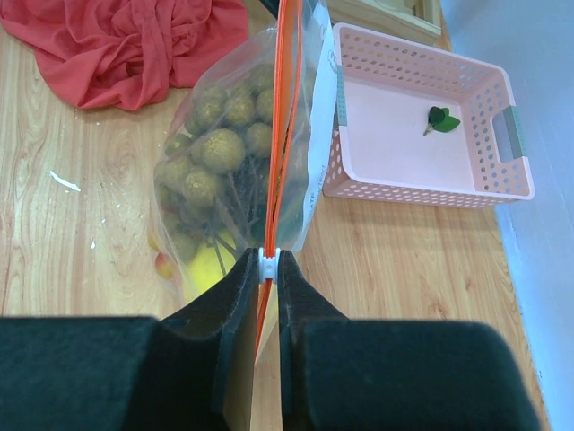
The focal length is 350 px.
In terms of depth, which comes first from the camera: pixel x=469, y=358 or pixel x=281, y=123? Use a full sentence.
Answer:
Checking pixel x=469, y=358 against pixel x=281, y=123, the one with less depth is pixel x=469, y=358.
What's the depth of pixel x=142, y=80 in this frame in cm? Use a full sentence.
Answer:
The depth of pixel x=142, y=80 is 38.1 cm.
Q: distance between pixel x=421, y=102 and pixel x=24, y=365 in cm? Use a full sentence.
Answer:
The distance separating pixel x=421, y=102 and pixel x=24, y=365 is roughly 60.9 cm.
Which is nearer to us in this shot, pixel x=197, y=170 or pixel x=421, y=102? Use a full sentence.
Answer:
When pixel x=197, y=170 and pixel x=421, y=102 are compared by distance to the camera, the closer is pixel x=197, y=170.
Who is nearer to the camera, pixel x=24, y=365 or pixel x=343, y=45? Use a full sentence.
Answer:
For pixel x=24, y=365 versus pixel x=343, y=45, closer to the camera is pixel x=24, y=365.
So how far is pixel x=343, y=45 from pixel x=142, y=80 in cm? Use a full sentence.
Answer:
The actual distance between pixel x=343, y=45 and pixel x=142, y=80 is close to 25.7 cm.
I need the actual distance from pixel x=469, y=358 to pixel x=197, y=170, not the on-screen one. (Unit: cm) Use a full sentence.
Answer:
Measured in 3D, the distance from pixel x=469, y=358 to pixel x=197, y=170 is 19.7 cm.
